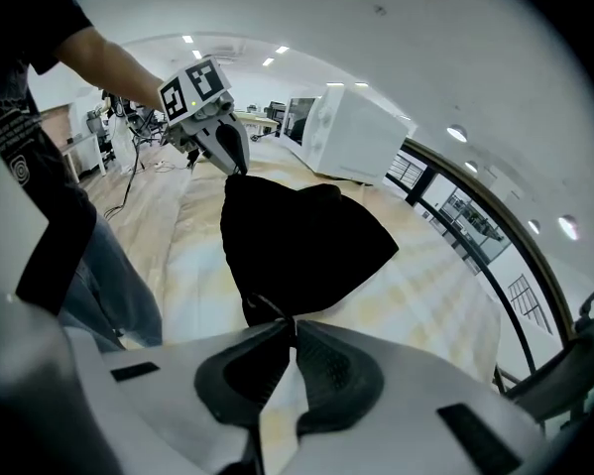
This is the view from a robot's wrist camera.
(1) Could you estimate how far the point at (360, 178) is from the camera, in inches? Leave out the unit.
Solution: 18.6
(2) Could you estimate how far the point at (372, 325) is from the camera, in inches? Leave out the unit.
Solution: 5.8
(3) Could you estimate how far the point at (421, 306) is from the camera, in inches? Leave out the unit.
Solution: 7.2
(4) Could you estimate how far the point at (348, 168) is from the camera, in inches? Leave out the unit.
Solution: 16.9
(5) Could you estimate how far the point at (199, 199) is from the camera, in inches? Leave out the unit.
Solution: 9.0
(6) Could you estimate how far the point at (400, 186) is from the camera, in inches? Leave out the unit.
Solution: 28.0
